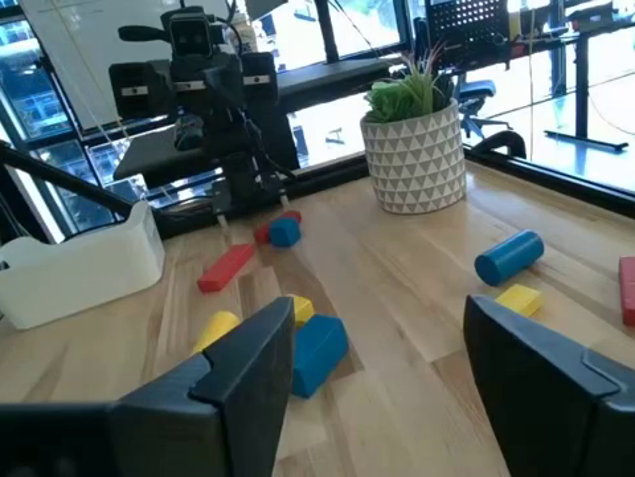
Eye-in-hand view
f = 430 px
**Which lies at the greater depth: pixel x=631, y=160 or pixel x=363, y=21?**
pixel x=363, y=21

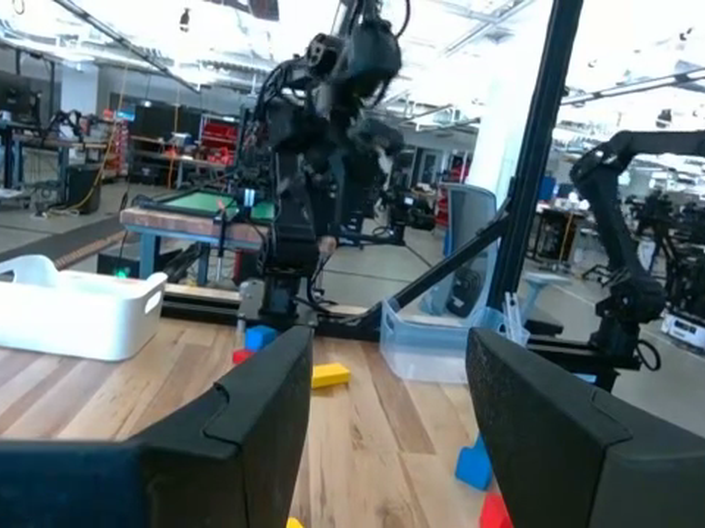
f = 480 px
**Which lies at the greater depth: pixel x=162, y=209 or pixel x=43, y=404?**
pixel x=162, y=209

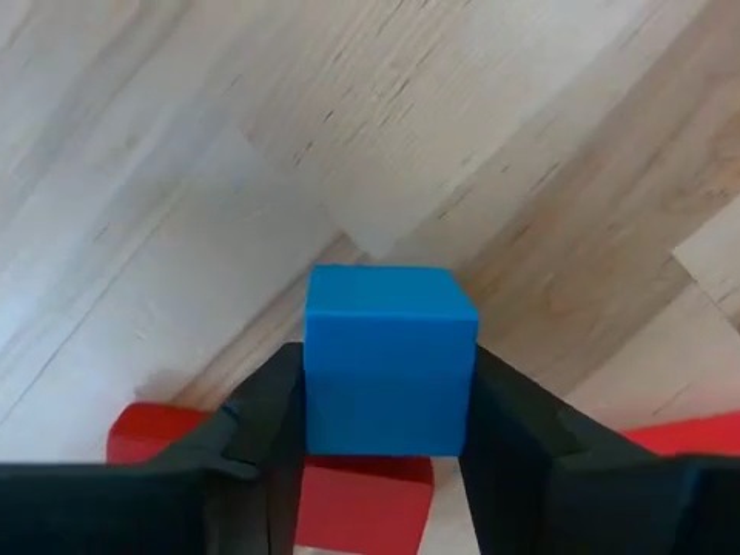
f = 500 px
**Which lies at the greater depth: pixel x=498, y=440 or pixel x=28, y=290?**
pixel x=28, y=290

